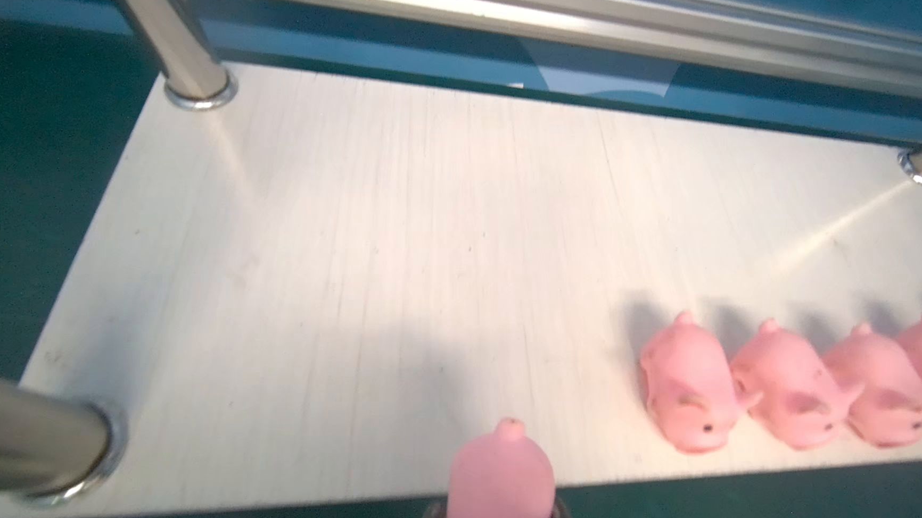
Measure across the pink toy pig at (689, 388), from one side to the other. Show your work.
Physical span ≈ 3.5 cm
Opposite edges: (654, 416), (727, 360)
Apparent span = √((727 − 654)² + (416 − 360)²) = 92 px
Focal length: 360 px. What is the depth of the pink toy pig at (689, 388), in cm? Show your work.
Distance from the camera = focal length × physical span / apparent span = 360 × 3.5 / 92 = 13.7 cm
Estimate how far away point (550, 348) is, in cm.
15.2
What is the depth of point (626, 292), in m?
0.169
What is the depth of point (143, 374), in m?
0.123
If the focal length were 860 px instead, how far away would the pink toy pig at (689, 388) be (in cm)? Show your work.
Distance from the camera = focal length × physical span / apparent span = 860 × 3.5 / 92 = 32.7 cm
